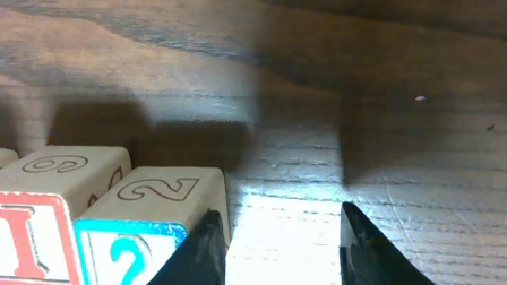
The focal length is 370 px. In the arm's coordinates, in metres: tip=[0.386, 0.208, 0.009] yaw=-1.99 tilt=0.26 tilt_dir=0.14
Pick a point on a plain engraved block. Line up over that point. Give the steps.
Plain engraved block: at (23, 205)
Where the gripper would land: (279, 212)
Gap right in the picture ~ -0.059 m
Gap up in the picture ~ 0.012 m
Picture right, in the arm's axes = (cos(yaw), sin(yaw)) = (cos(-1.99), sin(-1.99)) = (-0.407, -0.913)
Picture up, in the arm's axes = (-sin(yaw), cos(yaw)) = (0.913, -0.407)
Move = gap right * picture right + gap up * picture up = -0.059 * (-0.407, -0.913) + 0.012 * (0.913, -0.407) = (0.035, 0.049) m
Goal = tip + move = (0.386, 0.208) + (0.035, 0.049) = (0.421, 0.257) m
Distance to move = sqrt(0.035**2 + 0.049**2) = 0.060 m
Lined up already (within 0.02 m)? 0.060 >= 0.02, so no
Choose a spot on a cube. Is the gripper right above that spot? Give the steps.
Cube: at (134, 227)
Where the gripper would land: (279, 212)
Gap right in the picture ~ -0.030 m
Gap up in the picture ~ 0.009 m (measured parallel to the ground, though from here the point appears below the landing spot)
Picture right, in the arm's axes = (cos(yaw), sin(yaw)) = (cos(-1.99), sin(-1.99)) = (-0.407, -0.913)
Picture up, in the arm's axes = (-sin(yaw), cos(yaw)) = (0.913, -0.407)
Move = gap right * picture right + gap up * picture up = -0.030 * (-0.407, -0.913) + 0.009 * (0.913, -0.407) = (0.020, 0.024) m
Goal = tip + move = (0.386, 0.208) + (0.020, 0.024) = (0.406, 0.232) m
Distance to move = sqrt(0.020**2 + 0.024**2) = 0.031 m
Lined up (within 0.02 m)? 0.031 >= 0.02, so no
